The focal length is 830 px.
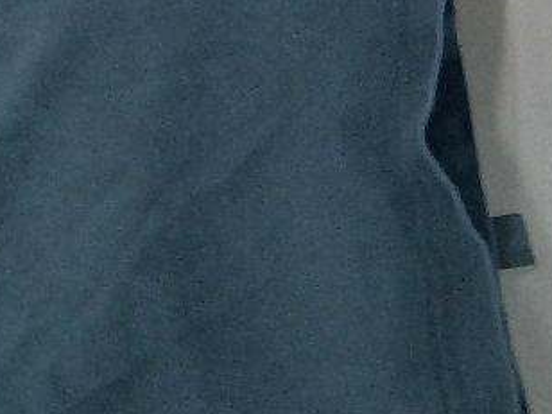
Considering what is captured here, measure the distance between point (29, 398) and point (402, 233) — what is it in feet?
0.437

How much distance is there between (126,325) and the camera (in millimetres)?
269

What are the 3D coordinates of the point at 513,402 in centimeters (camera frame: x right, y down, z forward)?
(7.1, 5.8, 25.9)

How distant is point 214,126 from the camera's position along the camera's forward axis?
274 millimetres

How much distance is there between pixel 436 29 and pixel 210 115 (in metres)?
0.079

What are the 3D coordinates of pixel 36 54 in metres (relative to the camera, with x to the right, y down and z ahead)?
(-0.082, -0.052, 0.278)

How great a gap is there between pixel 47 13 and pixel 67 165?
0.054 meters

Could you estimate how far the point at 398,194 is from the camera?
10.66 inches

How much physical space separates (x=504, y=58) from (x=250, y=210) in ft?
0.339

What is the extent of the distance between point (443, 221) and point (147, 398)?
0.363ft

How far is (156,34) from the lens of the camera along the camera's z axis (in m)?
0.278

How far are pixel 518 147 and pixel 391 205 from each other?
0.160 feet

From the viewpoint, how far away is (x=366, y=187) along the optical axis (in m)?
0.271

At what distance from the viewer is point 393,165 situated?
10.67 inches

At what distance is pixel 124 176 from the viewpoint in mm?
274

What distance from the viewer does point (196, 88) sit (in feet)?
0.906

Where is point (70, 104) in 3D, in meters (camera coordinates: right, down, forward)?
(-0.070, -0.035, 0.277)

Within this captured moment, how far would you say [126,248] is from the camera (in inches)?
10.64
